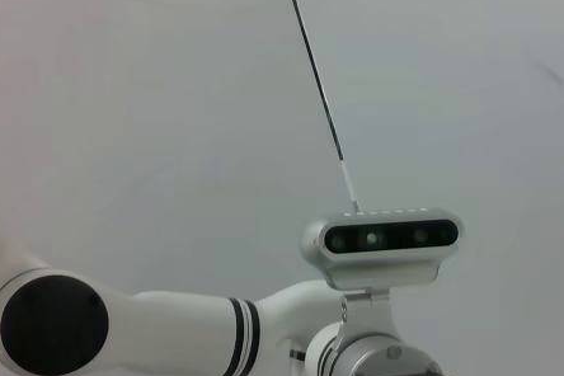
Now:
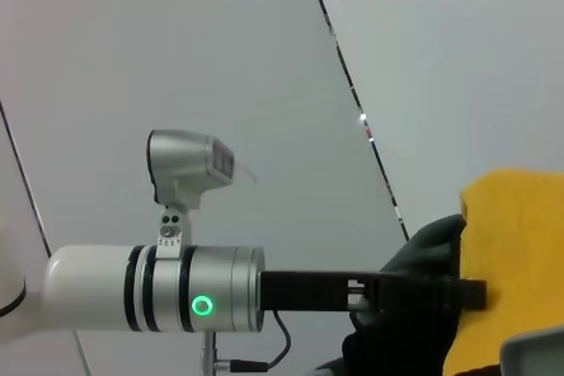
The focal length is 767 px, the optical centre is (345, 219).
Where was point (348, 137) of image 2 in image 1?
out of view
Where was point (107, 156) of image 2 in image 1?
[398, 64]
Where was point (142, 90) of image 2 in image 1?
out of view
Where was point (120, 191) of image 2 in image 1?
[410, 101]
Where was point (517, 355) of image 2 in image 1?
out of view
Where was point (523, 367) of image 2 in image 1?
out of view
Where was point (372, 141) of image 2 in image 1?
out of view
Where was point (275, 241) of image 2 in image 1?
out of view
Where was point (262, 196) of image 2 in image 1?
out of view
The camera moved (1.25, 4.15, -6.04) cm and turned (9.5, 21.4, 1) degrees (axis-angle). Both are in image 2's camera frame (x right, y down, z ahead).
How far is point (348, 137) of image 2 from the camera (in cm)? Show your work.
Same point in image 1: out of view, so can't triangulate
Depth ≈ 93.6 cm
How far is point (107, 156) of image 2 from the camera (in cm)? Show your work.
Same point in image 1: (398, 64)
Lens distortion: small
Without the rotation = (398, 64) rotated by (-9.5, -21.4, -1) degrees = (103, 192)
Parallax in y = 192 − 156 = 36 px
Pixels from centre = 192 − 219 = -27 px
Depth = (focal length × move down − pixels from centre × move ahead) ÷ parallax = (767 × 4.15 − (-27) × (-6.04)) ÷ 36 = (3183.05 − 163.08) ÷ 36 = 3019.97 ÷ 36 = 83.9 cm
